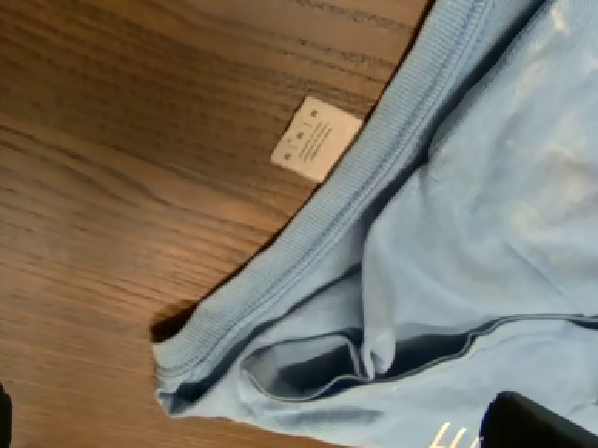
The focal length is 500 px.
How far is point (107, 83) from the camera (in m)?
0.154
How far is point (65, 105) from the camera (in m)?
0.155
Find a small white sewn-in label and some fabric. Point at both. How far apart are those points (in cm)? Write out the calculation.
Small white sewn-in label: pixel (325, 128), depth: about 17.2 cm
Fabric: pixel (523, 207), depth: about 19.0 cm
Gap across the image: about 8.3 cm
Depth gap = 19.0 - 17.2 = 1.8 cm
Distance = sqrt(gap across the image^2 + depth gap^2) = sqrt(8.3^2 + 1.8^2) = 8.5 cm
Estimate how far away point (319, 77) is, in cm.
16.2
